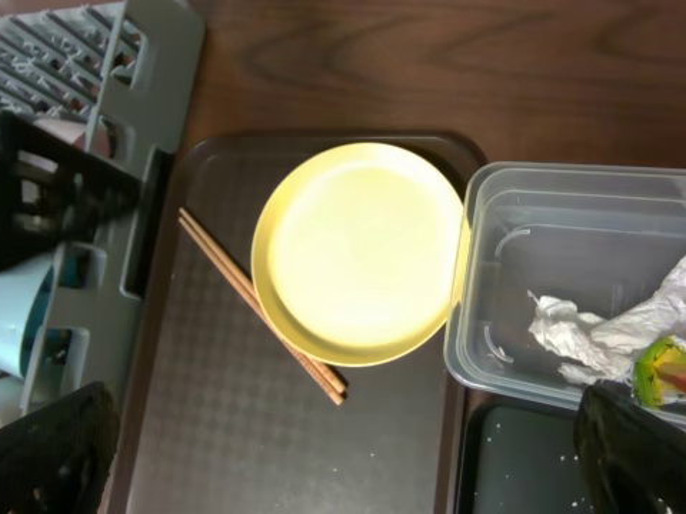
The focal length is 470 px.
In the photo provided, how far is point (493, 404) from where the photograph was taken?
341 millimetres

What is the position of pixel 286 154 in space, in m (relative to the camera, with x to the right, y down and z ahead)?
(-0.053, -0.097, 0.438)

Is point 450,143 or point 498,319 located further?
point 450,143

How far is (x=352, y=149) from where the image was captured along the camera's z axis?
40.6 cm

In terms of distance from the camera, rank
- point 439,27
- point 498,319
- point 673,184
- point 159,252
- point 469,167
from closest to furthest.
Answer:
point 673,184
point 498,319
point 469,167
point 439,27
point 159,252

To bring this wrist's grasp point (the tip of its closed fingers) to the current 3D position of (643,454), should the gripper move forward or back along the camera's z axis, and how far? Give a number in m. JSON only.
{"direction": "back", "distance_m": 0.020}

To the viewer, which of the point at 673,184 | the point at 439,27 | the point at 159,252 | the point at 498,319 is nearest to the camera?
the point at 673,184

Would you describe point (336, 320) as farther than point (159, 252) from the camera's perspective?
No

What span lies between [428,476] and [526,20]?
380 mm

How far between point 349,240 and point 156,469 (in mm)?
269

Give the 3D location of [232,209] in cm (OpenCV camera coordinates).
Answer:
(-10.7, -4.6, 44.6)

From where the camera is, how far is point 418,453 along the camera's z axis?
1.148 ft

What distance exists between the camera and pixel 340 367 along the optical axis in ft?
1.252

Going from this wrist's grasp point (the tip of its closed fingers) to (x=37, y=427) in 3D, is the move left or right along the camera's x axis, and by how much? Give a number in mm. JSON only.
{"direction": "left", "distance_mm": 48}

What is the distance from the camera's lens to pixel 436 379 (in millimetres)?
357

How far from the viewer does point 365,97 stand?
427mm

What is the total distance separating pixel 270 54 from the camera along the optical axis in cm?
47.0

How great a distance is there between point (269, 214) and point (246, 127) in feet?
0.346

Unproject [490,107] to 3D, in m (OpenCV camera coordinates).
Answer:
(0.124, -0.125, 0.388)

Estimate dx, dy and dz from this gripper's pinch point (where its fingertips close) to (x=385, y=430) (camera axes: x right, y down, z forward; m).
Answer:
(0.033, 0.100, 0.266)

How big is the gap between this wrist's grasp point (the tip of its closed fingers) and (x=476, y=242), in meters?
0.194

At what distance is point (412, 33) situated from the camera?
42.5 cm

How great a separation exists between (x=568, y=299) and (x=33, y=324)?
407 mm

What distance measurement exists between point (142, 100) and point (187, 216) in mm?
116

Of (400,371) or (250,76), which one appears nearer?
(400,371)

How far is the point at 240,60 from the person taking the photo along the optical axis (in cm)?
48.1

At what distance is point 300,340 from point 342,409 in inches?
2.56
